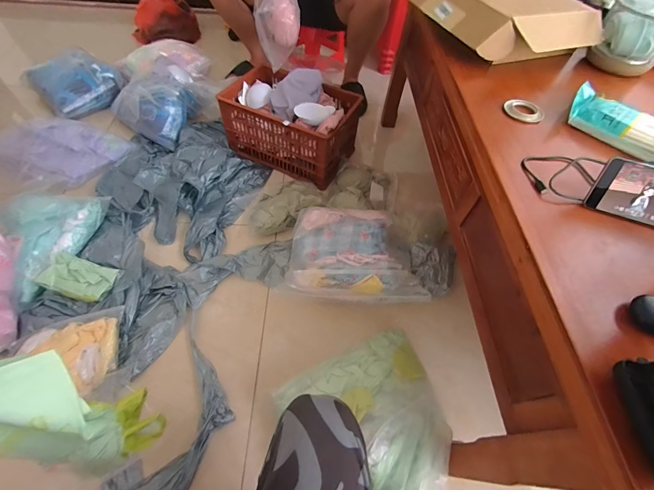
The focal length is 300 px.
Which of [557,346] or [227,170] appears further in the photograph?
[227,170]

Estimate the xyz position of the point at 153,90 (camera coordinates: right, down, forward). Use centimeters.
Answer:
(-66.6, -59.6, 116.9)

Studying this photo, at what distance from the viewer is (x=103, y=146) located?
116.2cm

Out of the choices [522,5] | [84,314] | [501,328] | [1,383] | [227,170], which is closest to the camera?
[1,383]

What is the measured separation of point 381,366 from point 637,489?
1.542ft

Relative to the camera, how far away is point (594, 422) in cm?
30.9

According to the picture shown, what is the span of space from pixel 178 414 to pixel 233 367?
15.5cm

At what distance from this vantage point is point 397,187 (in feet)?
3.936

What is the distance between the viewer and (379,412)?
61.8 cm

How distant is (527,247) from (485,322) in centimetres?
20.1

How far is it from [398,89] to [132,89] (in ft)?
3.523

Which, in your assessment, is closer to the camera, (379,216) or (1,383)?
(1,383)

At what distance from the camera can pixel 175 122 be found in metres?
1.207

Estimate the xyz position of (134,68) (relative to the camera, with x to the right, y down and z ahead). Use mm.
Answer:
(-836, -768, 1320)

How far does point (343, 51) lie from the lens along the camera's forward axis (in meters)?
1.594

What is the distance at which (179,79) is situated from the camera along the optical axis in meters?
1.268

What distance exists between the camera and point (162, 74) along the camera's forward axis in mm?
1292

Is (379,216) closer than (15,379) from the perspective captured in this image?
No

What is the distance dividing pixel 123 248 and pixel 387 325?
2.766 feet

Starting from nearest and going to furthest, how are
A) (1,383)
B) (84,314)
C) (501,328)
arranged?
(1,383) → (501,328) → (84,314)

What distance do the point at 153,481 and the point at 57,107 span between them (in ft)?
4.534

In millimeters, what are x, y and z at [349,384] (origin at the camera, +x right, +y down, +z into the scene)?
(51, 314, 683)

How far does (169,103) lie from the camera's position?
3.850 feet
